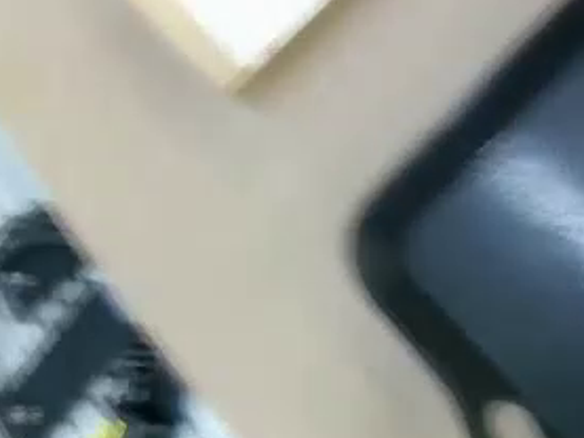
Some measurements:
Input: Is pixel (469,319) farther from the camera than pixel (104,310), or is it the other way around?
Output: Pixel (104,310).
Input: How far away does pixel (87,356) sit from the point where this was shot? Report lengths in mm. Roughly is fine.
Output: 575 mm.
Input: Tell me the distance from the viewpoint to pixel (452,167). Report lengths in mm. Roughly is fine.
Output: 333 mm.
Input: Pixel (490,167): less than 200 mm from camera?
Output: No.
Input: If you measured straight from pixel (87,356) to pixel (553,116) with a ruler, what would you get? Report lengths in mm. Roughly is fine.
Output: 402 mm.
